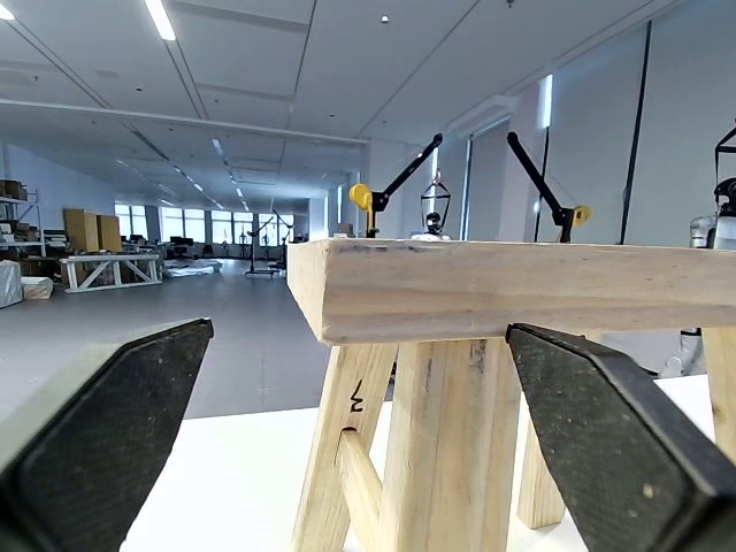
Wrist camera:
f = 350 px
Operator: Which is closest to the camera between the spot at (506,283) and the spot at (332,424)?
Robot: spot at (506,283)
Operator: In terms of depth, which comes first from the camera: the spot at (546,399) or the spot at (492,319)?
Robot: spot at (546,399)
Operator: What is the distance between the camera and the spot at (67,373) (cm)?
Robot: 6.0
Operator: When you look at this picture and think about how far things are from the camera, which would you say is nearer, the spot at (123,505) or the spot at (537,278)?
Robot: spot at (123,505)
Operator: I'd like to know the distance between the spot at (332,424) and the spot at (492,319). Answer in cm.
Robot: 11.4
